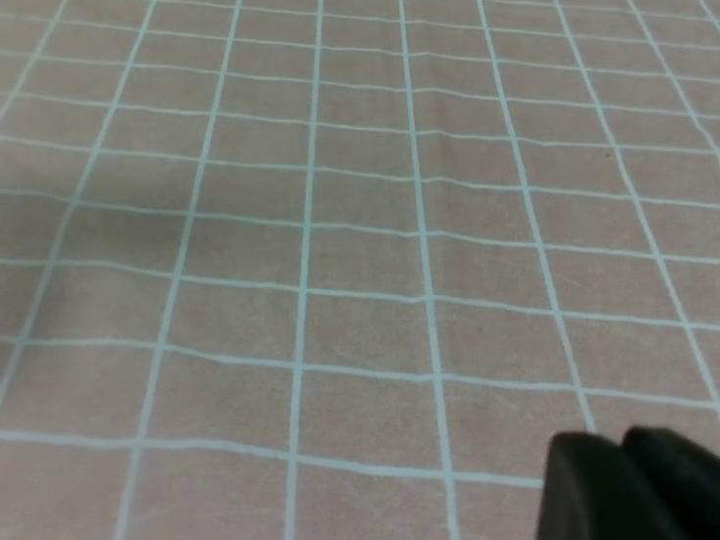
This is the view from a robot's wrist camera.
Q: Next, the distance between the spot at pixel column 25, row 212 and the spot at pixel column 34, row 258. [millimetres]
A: About 29 millimetres.
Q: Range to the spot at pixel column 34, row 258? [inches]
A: About 12.8 inches.
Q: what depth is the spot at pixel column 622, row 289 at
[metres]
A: About 0.356 metres.
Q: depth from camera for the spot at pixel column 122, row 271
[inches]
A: About 12.8 inches.
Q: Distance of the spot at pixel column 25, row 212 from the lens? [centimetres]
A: About 34.5 centimetres.
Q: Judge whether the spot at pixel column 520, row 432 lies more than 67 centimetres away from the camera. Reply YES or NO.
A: NO.
